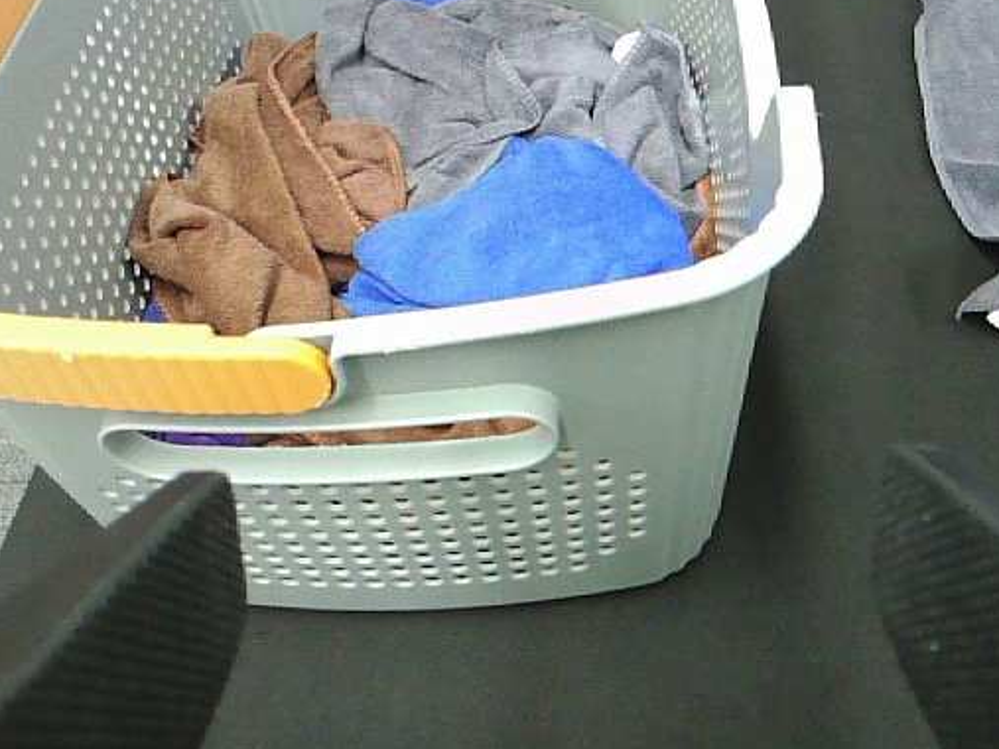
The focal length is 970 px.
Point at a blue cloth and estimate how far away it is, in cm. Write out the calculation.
Position in the image: (523, 219)
Opposite edges: (358, 244), (661, 194)
Size in the image = √((661 − 358)² + (244 − 194)²) = 307 px
Actual size ≈ 13.5 cm
Distance = focal length × actual size ÷ size in the image = 970 × 13.5 ÷ 307 = 42.7 cm
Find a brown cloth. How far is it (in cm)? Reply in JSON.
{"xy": [259, 205], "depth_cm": 42.3}
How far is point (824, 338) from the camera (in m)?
0.439
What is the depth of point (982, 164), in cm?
49.9
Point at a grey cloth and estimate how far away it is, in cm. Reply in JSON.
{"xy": [495, 79], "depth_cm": 48.2}
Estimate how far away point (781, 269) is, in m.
0.467
